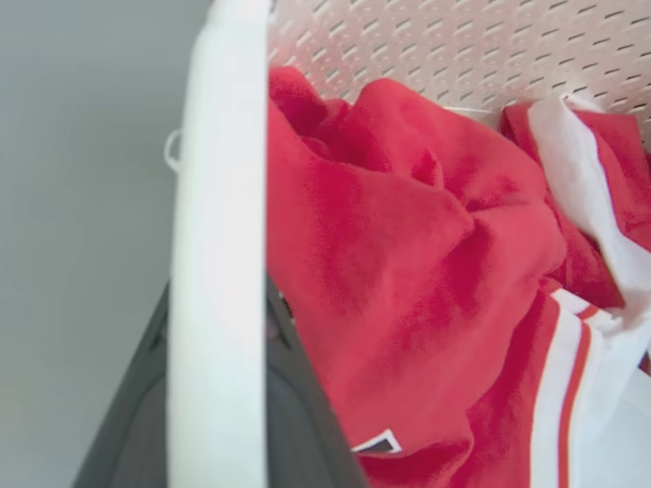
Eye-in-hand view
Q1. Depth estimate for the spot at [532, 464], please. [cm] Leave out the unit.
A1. 16.8

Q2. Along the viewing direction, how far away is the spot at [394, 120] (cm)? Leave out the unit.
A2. 13.7

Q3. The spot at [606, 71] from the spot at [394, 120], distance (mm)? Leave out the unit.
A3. 125

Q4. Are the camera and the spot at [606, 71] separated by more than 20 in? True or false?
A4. False

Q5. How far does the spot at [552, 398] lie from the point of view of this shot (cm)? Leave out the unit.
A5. 17.0

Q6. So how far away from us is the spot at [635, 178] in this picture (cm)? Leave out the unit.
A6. 21.9

